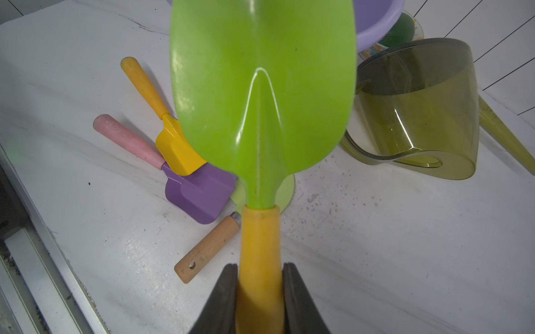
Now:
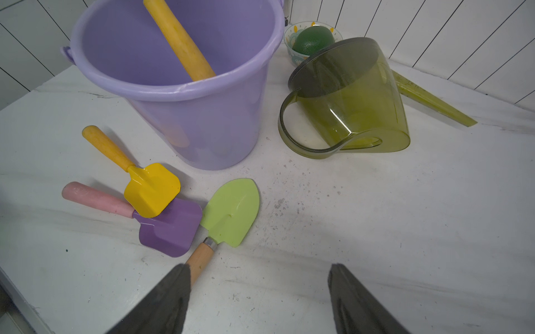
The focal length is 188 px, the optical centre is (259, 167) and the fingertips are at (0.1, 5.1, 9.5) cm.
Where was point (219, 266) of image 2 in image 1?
[241, 243]
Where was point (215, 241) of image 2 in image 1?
[242, 218]
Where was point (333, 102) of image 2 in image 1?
[402, 106]
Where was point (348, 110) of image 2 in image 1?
[416, 119]
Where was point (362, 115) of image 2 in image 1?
[432, 130]
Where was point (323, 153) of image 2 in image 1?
[374, 159]
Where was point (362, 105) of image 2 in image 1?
[434, 119]
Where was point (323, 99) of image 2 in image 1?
[390, 100]
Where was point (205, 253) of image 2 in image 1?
[232, 227]
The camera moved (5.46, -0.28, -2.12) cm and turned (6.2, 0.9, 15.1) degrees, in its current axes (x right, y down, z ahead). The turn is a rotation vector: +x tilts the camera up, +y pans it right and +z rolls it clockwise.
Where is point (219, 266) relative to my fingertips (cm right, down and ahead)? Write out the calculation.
Match in image 1: (241, 243)
Lens distortion: small
With the camera's turn undone = (241, 243) rotated by (-6.2, -0.9, -15.1) degrees = (261, 270)
Parallax in x = 261 - 219 = 42 px
Pixels from centre = 261 - 259 = 2 px
Depth = (focal length * move right - pixels from centre * move ahead) / parallax = (188 * 5.46 - 2 * (-2.12)) / 42 = (1026.48 - (-4.24)) / 42 = 1030.72 / 42 = 24.5 cm
Right of the camera ~ -5.2 cm
Down from the camera ~ 12.1 cm
From the fingertips = (right, down, depth) - fingertips = (-5.2, 12.1, 24.5) - (0.1, 5.1, 9.5) = (-5.3, 7.0, 15.0) cm
Between the fingers? no
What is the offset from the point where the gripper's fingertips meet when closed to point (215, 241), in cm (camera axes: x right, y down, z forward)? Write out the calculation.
Match in image 1: (242, 218)
Lens distortion: small
With the camera's turn undone = (242, 218) rotated by (-6.2, -0.9, -15.1) degrees = (256, 244)
Parallax in x = 256 - 215 = 41 px
Pixels from centre = 256 - 259 = -3 px
Depth = (focal length * move right - pixels from centre * move ahead) / parallax = (188 * 5.46 - (-3) * (-2.12)) / 41 = (1026.48 - 6.36) / 41 = 1020.12 / 41 = 24.9 cm
Right of the camera ~ -5.9 cm
Down from the camera ~ 9.2 cm
From the fingertips = (right, down, depth) - fingertips = (-5.9, 9.2, 24.9) - (0.1, 5.1, 9.5) = (-6.0, 4.1, 15.4) cm
Between the fingers? no
